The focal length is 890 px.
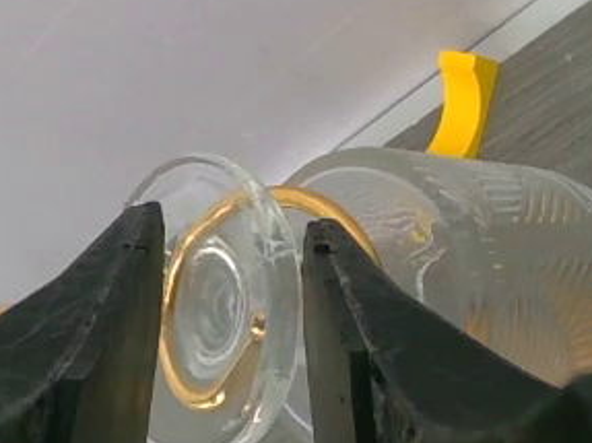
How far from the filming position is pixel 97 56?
1.437 feet

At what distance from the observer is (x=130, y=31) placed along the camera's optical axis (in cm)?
42.8

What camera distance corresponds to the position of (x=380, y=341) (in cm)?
9.2

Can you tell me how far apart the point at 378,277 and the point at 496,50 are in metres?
0.436

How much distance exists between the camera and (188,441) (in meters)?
0.161

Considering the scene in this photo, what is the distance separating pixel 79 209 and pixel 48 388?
0.513 meters

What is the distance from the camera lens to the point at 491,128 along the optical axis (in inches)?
20.36

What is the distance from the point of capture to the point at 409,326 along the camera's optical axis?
96 millimetres

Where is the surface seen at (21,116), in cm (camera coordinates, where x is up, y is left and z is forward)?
(5.6, 14.6, 46.3)

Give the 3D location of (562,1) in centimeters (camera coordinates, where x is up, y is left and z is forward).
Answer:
(12.5, -14.9, 49.9)

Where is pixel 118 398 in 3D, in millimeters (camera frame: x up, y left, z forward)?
(-19, 20, 100)

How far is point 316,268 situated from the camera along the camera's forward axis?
0.118 m

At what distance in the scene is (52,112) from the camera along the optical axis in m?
0.470

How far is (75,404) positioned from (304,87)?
0.461 m

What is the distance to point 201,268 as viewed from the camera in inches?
6.52
